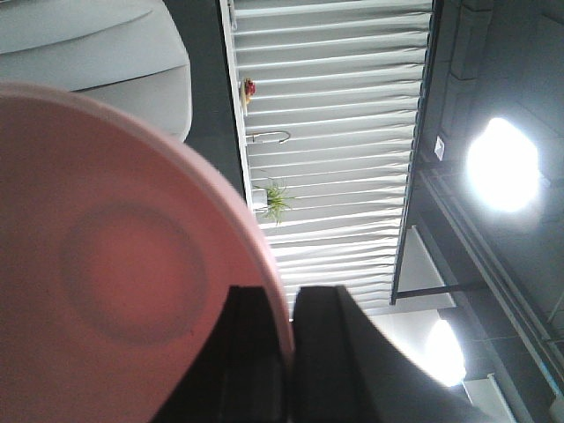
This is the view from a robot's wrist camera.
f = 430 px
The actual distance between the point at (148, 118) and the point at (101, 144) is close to ninety-seven centimetres.
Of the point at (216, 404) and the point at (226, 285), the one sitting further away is the point at (226, 285).
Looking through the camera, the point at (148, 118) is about one hundred five centimetres away.
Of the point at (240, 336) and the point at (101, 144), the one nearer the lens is the point at (240, 336).
